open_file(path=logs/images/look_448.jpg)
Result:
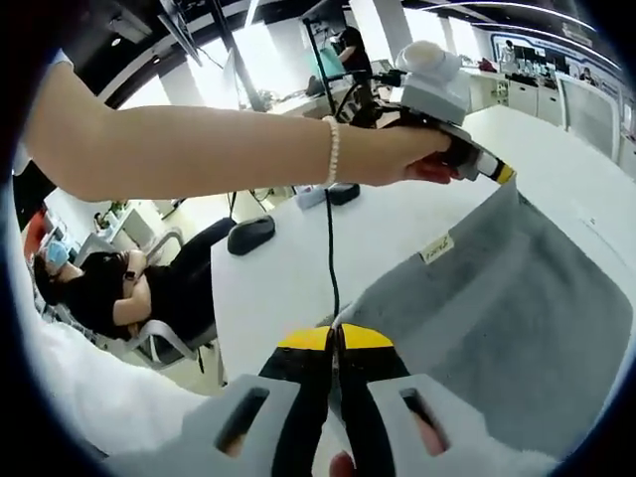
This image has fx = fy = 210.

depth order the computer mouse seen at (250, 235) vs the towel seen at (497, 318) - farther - the computer mouse
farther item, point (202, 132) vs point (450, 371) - point (450, 371)
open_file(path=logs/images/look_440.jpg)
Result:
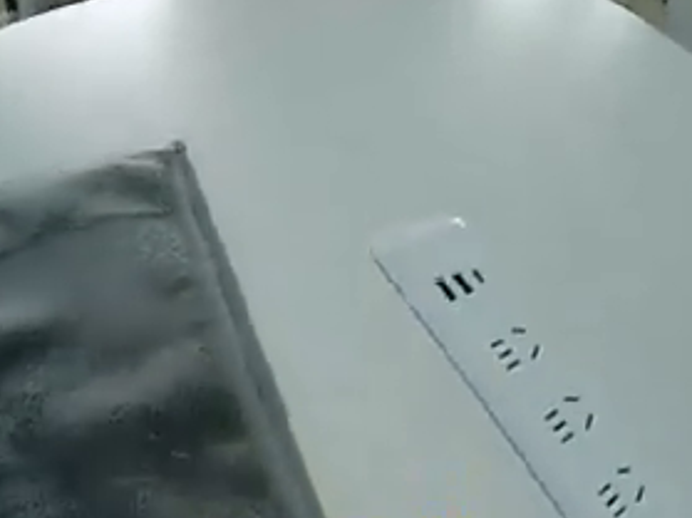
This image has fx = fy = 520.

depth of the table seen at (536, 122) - 36.7 cm
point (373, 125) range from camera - 33.7 cm
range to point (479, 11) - 51.2 cm
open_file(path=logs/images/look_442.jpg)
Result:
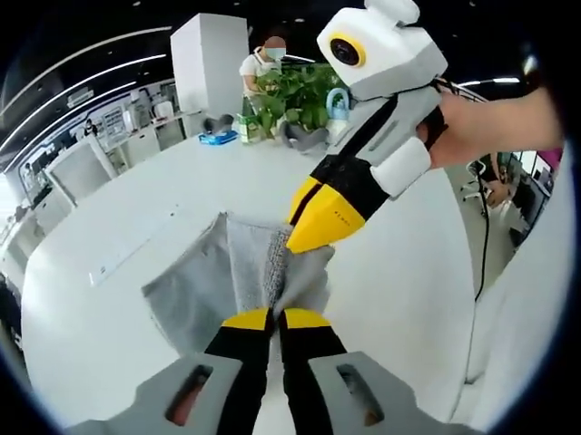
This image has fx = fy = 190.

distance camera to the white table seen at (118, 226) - 34.2 cm
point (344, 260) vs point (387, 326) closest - point (387, 326)
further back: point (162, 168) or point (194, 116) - point (194, 116)
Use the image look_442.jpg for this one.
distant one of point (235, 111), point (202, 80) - point (235, 111)
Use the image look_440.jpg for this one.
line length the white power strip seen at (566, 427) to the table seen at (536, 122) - 24.2 cm
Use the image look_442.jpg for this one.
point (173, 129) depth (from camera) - 313.0 cm
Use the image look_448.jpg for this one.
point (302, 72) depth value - 292.0 cm
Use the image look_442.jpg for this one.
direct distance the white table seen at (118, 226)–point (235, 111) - 334.2 cm
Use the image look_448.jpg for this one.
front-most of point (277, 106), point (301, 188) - point (301, 188)
